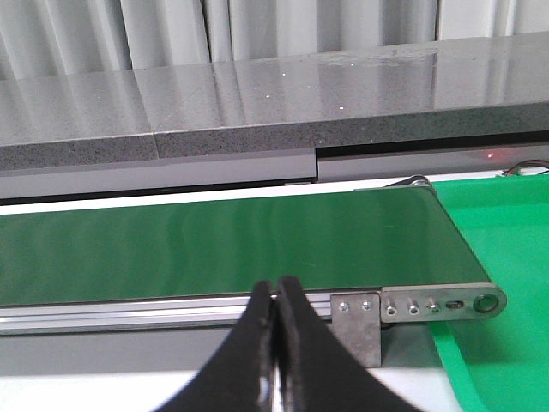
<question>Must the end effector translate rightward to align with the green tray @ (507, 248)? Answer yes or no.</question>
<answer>yes</answer>
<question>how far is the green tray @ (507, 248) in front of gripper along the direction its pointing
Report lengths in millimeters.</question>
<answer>Looking down the gripper's axis, the fingertips are behind the green tray @ (507, 248) by 290 millimeters.</answer>
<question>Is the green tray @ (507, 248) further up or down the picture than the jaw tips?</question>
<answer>The green tray @ (507, 248) is further up in the picture.</answer>
